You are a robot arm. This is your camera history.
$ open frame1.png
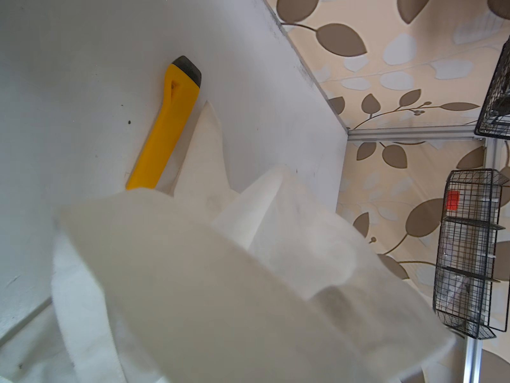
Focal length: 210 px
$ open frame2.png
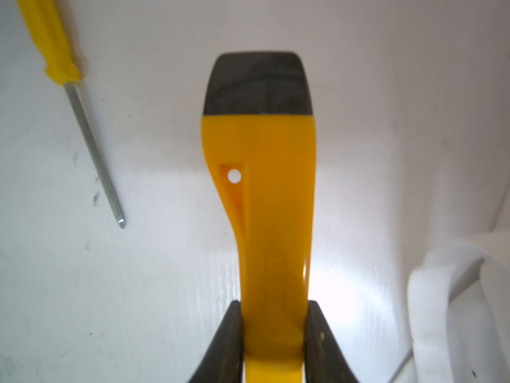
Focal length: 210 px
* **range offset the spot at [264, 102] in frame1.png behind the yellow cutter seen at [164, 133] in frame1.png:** 139 mm
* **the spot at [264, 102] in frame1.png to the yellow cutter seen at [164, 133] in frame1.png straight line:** 202 mm
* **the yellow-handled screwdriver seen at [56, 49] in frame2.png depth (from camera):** 143 mm
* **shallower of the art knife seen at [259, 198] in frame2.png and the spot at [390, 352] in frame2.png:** the art knife seen at [259, 198] in frame2.png
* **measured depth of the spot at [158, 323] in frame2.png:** 184 mm
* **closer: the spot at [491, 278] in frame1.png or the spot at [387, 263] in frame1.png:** the spot at [491, 278] in frame1.png
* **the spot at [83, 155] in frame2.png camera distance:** 165 mm
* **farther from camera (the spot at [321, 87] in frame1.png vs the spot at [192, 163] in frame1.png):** the spot at [321, 87] in frame1.png
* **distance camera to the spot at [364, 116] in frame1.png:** 667 mm
